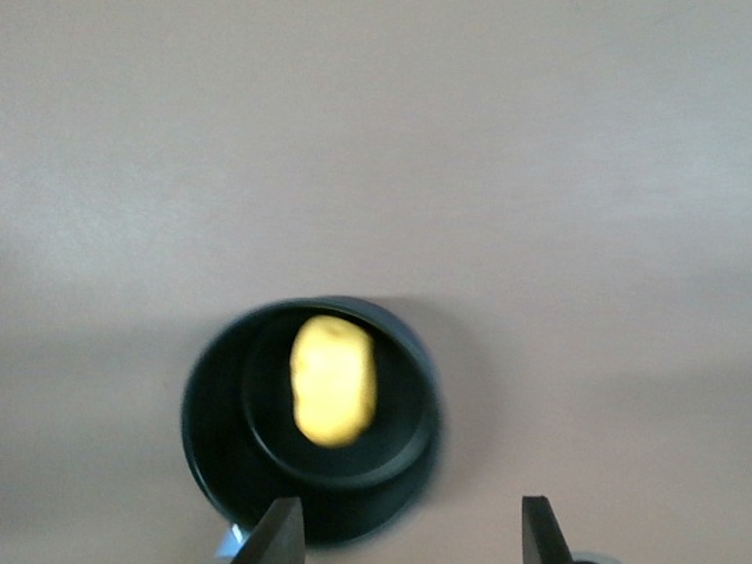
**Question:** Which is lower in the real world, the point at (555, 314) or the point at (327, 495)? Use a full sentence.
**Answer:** Of the point at (555, 314) and the point at (327, 495), the point at (555, 314) is lower.

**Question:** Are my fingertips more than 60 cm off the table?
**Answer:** no

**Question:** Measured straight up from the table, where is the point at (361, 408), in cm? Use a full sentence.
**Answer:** Measured up from the table, the point at (361, 408) is at 4.0 cm.

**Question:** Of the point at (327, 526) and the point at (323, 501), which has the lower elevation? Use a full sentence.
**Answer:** The one that's lower is the point at (323, 501).

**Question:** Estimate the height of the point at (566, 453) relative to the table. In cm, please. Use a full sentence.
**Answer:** The point at (566, 453) is 0.0 cm above the table.

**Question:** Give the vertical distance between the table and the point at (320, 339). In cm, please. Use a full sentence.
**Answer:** Measured up from the table, the point at (320, 339) is at 3.5 cm.

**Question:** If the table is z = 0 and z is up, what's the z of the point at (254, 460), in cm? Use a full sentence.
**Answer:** Measured up from the table, the point at (254, 460) is at 2.5 cm.

